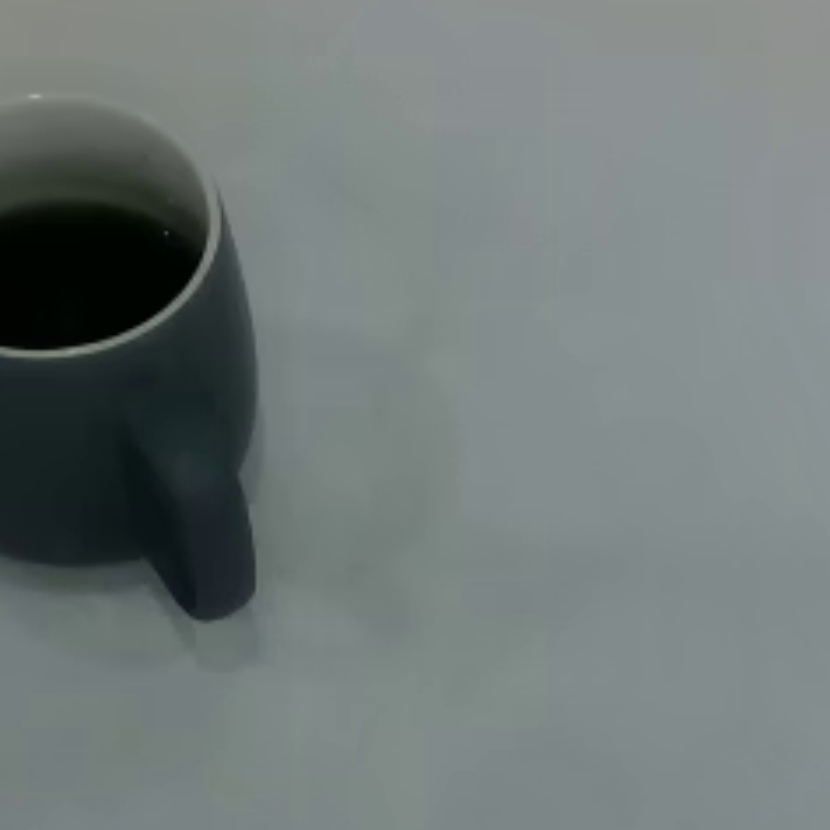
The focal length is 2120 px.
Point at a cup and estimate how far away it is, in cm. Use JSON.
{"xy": [68, 453], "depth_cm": 49.9}
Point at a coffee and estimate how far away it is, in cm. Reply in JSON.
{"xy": [47, 278], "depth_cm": 55.0}
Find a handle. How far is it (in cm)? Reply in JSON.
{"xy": [187, 495], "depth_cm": 48.8}
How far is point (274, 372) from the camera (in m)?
0.587
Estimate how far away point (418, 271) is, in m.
0.605
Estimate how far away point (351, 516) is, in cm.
56.3
